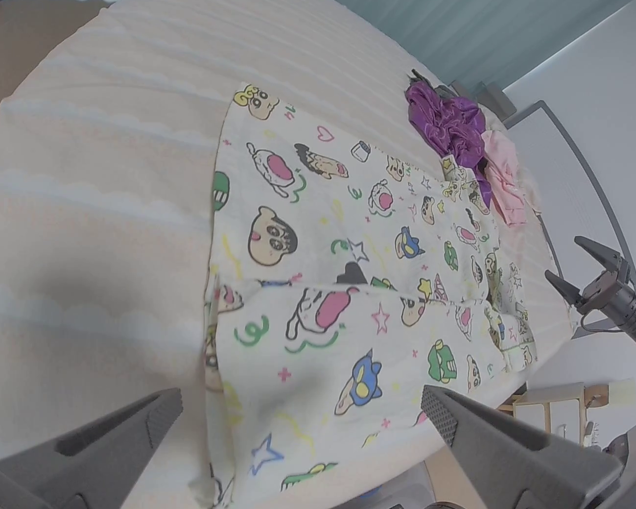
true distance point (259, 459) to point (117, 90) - 30.4 cm
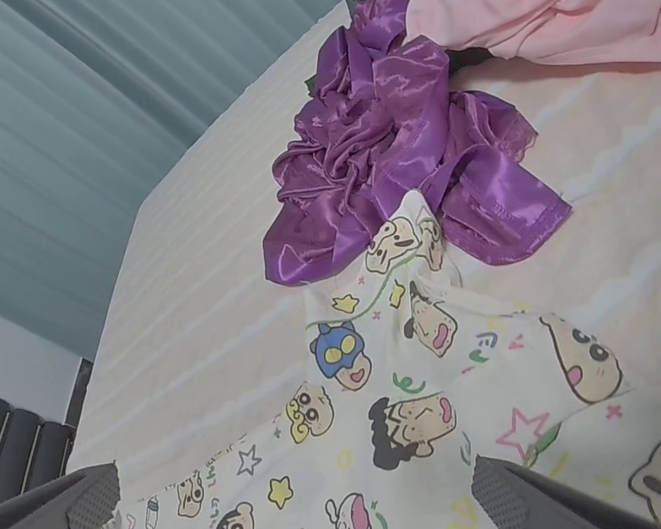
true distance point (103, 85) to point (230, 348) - 133.4 cm
